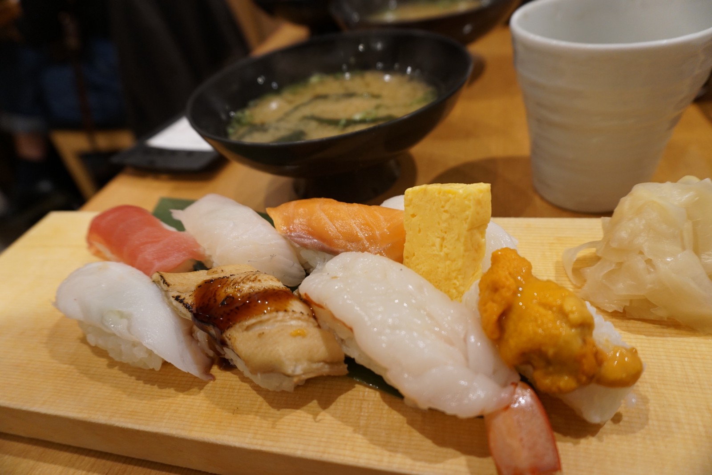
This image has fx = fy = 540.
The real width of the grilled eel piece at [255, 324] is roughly 0.027 m.
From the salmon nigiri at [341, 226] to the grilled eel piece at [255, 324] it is 0.047 m.
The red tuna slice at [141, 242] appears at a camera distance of 0.204 m.
